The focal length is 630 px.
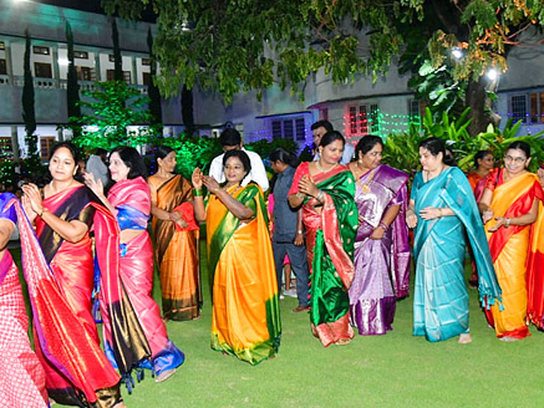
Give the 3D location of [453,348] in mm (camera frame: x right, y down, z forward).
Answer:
(1460, 1168, 5190)

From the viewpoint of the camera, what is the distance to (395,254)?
6396 mm

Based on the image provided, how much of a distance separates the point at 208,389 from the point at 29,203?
5.96 ft

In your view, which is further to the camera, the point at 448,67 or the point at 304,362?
the point at 448,67

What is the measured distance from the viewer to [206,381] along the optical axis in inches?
180

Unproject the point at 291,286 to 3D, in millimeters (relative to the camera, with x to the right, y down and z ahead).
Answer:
(238, 1007, 7699)

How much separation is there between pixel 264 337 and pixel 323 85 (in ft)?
59.8

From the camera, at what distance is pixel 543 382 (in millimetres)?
4404

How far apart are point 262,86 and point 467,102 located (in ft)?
12.4

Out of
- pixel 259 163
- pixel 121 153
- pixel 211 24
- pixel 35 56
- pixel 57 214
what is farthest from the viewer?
pixel 35 56

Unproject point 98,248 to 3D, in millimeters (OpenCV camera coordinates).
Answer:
(-1152, 295, 4124)

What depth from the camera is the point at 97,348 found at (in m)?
3.84

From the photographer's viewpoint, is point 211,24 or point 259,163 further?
point 211,24

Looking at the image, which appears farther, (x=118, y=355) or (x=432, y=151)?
(x=432, y=151)

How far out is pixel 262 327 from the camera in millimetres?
4906

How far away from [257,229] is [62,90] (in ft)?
70.2

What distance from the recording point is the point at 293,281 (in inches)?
315

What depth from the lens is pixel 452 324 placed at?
5.29 metres

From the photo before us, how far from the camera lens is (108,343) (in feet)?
14.2

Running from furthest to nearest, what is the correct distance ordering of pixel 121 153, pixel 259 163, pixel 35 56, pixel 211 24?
pixel 35 56 > pixel 211 24 > pixel 259 163 > pixel 121 153

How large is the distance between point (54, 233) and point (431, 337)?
125 inches

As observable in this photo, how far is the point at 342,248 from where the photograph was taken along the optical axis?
5.26m

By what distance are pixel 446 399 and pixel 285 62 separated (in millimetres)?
6414
